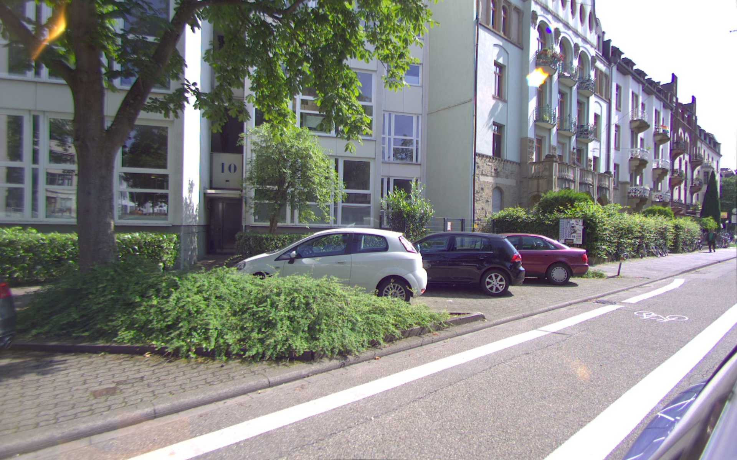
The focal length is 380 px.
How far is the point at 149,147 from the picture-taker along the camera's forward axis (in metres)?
15.4

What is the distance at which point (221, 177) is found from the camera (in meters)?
15.8

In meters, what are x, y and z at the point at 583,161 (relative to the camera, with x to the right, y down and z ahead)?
(16.79, -4.75, 29.09)

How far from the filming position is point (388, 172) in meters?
22.3

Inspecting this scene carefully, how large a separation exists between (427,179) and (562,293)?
14264mm

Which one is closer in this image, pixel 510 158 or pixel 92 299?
pixel 92 299

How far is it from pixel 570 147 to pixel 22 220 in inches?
1169

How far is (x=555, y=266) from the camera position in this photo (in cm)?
1075

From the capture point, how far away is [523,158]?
23.6 meters

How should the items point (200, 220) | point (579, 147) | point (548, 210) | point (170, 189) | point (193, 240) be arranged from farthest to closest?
point (579, 147)
point (548, 210)
point (200, 220)
point (193, 240)
point (170, 189)

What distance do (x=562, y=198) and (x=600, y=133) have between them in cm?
1841

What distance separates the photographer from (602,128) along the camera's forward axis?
32000 millimetres

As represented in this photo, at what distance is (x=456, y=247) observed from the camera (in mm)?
9970

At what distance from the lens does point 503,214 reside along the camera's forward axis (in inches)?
761

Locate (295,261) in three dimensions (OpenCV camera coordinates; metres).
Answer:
(-1.28, 0.64, 7.16)

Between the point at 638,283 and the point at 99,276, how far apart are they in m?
13.1

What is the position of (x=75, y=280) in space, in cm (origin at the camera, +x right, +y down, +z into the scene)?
(-391, 72, 517)

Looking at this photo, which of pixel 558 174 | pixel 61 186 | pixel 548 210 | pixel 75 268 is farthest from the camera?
pixel 558 174

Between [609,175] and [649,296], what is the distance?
21.8 metres

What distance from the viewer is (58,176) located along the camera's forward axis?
14692 millimetres

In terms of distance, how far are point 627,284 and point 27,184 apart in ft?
55.6

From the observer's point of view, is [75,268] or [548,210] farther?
[548,210]

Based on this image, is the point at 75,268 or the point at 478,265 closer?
the point at 75,268
